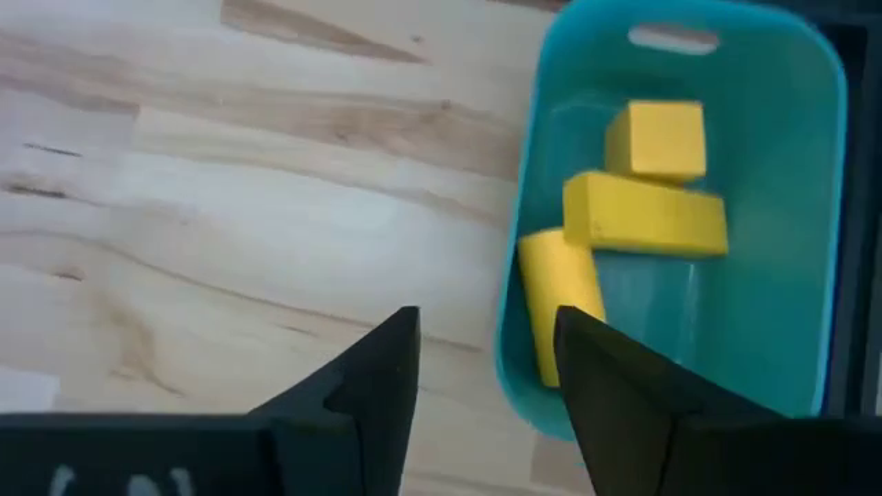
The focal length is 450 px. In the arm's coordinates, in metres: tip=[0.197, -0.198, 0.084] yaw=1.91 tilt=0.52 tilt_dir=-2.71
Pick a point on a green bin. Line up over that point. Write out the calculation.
Green bin: at (813, 207)
Where the gripper would land: (482, 327)
Gap right in the image ≈ 0.117 m
Gap up in the image ≈ 0.043 m
Image right, in the arm's axes = (cos(yaw), sin(yaw)) = (cos(1.91), sin(1.91)) = (-0.333, 0.943)
Image up, in the arm's axes = (-sin(yaw), cos(yaw)) = (-0.943, -0.333)
Move = gap right · image right + gap up · image up = 0.117 · (-0.333, 0.943) + 0.043 · (-0.943, -0.333) = (-0.080, 0.096) m
Goal = tip + move = (0.197, -0.198) + (-0.080, 0.096) = (0.117, -0.102) m
Distance to move = √((-0.080)² + 0.096²) = 0.125 m
Lined up already (within 0.02 m)? 0.125 ≥ 0.02, so no
